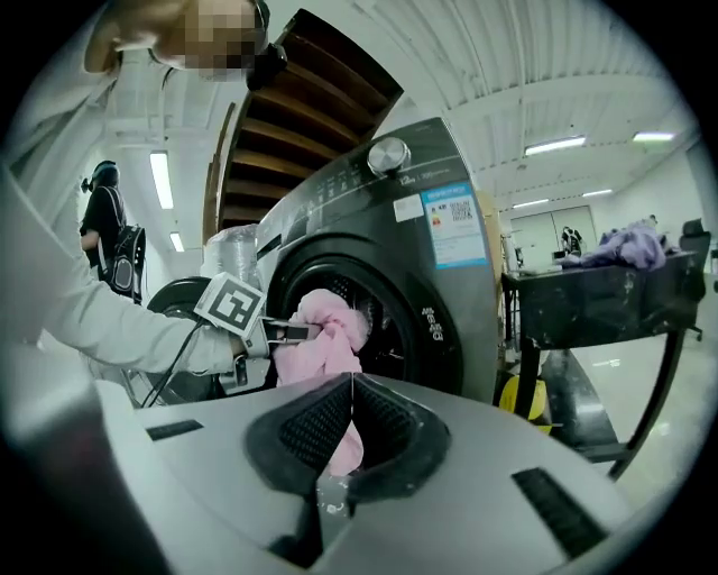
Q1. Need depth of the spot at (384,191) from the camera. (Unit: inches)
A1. 9.2 inches.

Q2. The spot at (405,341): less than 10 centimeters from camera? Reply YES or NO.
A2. NO.

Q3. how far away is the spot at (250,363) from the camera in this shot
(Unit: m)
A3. 0.200 meters.

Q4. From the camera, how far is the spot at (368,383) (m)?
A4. 0.093 meters.

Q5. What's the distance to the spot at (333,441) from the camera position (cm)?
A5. 8.2 centimeters.

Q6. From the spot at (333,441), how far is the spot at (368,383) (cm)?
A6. 4.4 centimeters.

